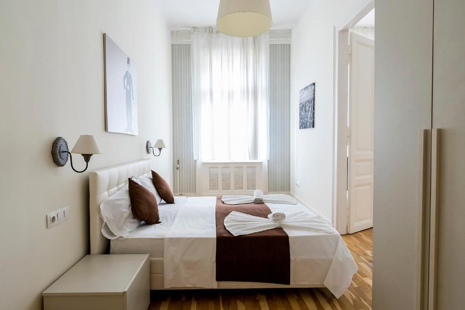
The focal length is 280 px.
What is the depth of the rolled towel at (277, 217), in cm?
237.1
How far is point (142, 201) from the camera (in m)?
2.37
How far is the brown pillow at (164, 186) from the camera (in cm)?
320.3
